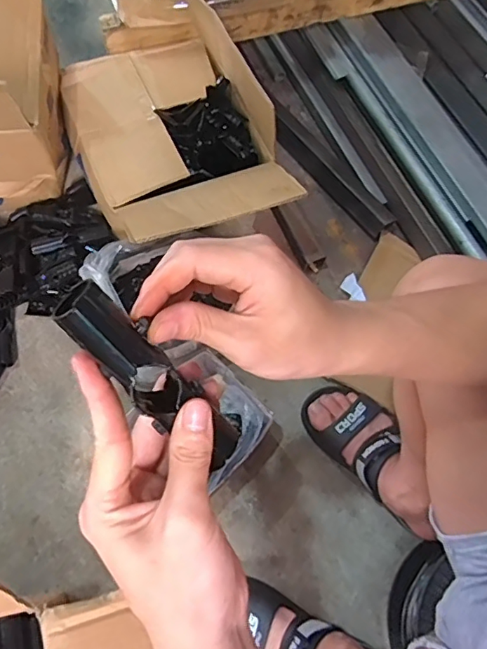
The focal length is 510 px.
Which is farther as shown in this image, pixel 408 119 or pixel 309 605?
pixel 408 119

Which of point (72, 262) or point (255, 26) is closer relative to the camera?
point (72, 262)

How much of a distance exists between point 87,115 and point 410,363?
2.382 ft

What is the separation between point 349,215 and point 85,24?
2.343 ft

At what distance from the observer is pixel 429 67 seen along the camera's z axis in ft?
3.225

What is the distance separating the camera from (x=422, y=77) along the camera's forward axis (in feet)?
3.206

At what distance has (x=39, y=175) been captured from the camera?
79.2 centimetres

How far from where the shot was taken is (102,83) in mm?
844

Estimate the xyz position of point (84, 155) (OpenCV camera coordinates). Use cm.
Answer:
(-26.9, -28.9, 81.7)

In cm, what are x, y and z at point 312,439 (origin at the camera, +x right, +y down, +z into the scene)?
(10.5, 17.1, 81.6)

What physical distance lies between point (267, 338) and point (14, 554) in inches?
24.86

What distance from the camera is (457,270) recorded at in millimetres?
464

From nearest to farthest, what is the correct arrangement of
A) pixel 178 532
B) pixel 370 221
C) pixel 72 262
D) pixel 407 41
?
1. pixel 178 532
2. pixel 72 262
3. pixel 370 221
4. pixel 407 41

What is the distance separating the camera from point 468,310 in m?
0.356

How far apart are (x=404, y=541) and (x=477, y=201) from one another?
567mm

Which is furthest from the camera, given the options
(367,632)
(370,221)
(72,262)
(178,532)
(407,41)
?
(407,41)

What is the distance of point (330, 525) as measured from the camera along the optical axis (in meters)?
0.794

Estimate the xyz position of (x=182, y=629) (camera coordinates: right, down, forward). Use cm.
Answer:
(-3.0, 14.3, 26.2)

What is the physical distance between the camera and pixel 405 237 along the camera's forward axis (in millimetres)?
924

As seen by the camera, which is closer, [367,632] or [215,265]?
[215,265]

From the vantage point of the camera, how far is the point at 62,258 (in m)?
0.826

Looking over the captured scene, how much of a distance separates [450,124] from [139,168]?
0.600 metres

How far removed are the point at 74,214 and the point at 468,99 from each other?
0.799m
